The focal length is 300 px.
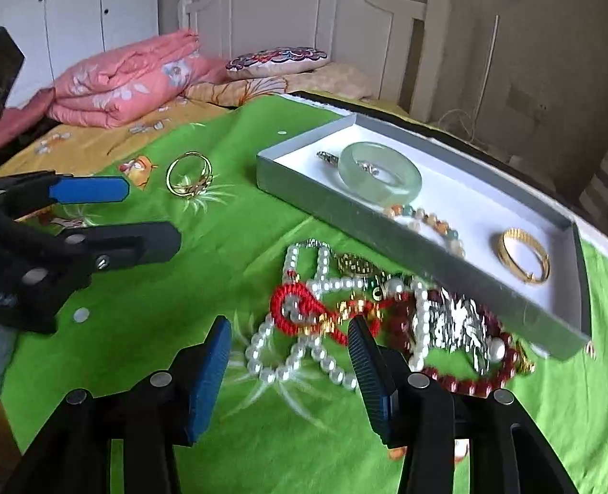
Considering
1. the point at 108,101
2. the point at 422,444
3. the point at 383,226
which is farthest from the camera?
the point at 108,101

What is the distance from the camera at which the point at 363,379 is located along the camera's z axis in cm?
9.4

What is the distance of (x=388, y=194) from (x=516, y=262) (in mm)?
123

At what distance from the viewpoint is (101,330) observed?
141mm

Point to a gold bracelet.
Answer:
(525,256)

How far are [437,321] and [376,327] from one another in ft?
0.119

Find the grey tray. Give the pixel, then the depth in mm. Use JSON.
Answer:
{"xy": [455, 278], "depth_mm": 172}

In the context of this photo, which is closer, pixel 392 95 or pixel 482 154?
pixel 482 154

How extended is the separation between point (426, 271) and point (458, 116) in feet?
3.039

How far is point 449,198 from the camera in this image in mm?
263

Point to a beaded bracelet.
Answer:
(429, 223)

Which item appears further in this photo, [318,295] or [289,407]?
[318,295]

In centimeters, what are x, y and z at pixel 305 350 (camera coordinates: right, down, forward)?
(0.1, 5.2, 14.3)

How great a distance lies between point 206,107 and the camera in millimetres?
900

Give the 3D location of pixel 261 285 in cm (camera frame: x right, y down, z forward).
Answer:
(-2.5, 2.3, 17.6)

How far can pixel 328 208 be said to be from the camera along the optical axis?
0.211 m

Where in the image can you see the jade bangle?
(381,175)

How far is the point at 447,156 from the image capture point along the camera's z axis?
0.952 ft

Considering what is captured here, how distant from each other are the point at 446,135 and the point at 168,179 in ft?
1.320

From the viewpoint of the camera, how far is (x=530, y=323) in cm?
14.7

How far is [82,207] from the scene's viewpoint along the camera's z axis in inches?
8.61
